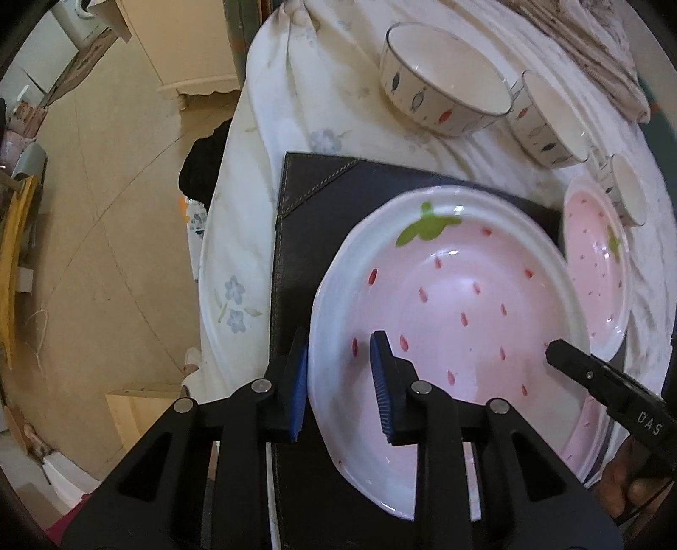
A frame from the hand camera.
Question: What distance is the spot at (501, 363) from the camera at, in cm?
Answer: 14.4

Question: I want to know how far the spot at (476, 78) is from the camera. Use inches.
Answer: 6.3

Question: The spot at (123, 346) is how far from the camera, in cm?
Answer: 52.8

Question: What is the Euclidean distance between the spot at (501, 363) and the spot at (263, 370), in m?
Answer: 0.154

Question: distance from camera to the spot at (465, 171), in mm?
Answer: 178

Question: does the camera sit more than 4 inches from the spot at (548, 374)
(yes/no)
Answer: yes

